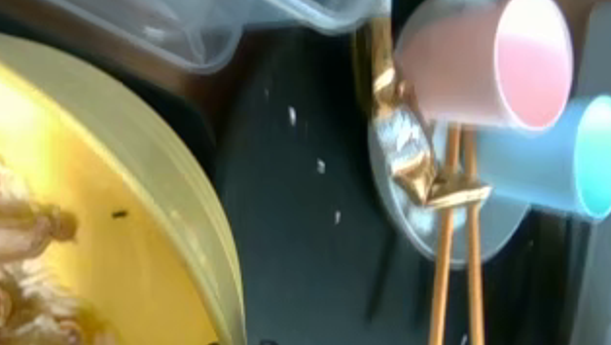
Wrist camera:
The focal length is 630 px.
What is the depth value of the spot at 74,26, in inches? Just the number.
10.5
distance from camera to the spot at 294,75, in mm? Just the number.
355
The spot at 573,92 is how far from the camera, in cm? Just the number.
58.6
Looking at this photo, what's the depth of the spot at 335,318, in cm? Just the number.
38.6
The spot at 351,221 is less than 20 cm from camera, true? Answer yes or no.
no
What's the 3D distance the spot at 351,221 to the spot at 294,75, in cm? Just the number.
9.7
